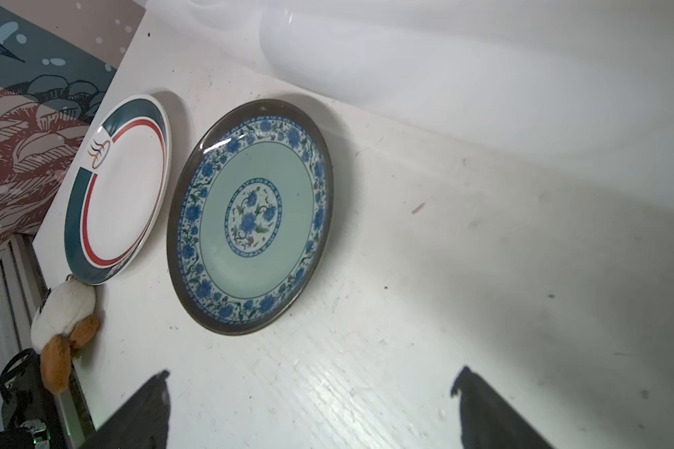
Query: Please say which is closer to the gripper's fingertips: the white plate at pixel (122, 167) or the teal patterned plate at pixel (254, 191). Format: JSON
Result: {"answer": "teal patterned plate"}
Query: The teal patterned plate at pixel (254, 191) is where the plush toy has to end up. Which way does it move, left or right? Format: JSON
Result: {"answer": "right"}
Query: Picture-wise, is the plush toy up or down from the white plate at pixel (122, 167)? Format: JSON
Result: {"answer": "down"}
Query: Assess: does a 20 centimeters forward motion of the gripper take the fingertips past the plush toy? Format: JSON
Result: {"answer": true}
